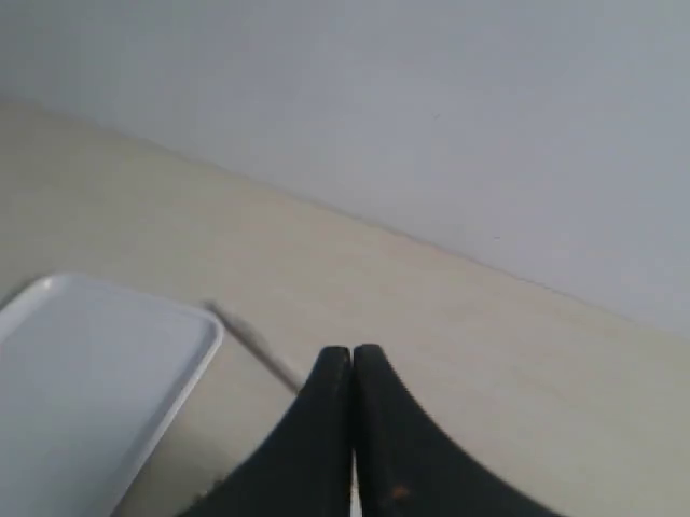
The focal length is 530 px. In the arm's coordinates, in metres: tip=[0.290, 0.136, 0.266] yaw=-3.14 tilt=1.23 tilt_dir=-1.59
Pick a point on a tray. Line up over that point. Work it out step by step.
Tray: at (104, 360)
Going straight down, the gripper lands: below the picture
Offset right in the picture ≈ -0.187 m
Offset up in the picture ≈ 0.220 m
Picture right, in the arm's axes = (cos(yaw), sin(yaw)) = (cos(-3.14), sin(-3.14)) = (-1.000, -0.002)
Picture up, in the arm's axes = (-sin(yaw), cos(yaw)) = (0.002, -1.000)
Move = offset right × picture right + offset up × picture up = -0.187 × (-1.000, -0.002) + 0.220 × (0.002, -1.000) = (0.187, -0.220) m
New position = tip + move = (0.290, 0.136) + (0.187, -0.220) = (0.477, -0.084) m
Distance to move = √(0.187² + (-0.220)²) = 0.289 m
Lined up before moving (within 0.02 m)? 0.289 ≥ 0.02, so no
